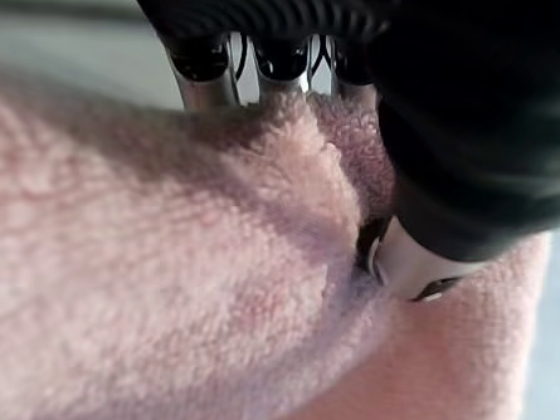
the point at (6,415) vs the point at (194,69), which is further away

point at (194,69)

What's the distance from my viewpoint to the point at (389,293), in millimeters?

131

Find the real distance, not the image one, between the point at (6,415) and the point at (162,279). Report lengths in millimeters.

48

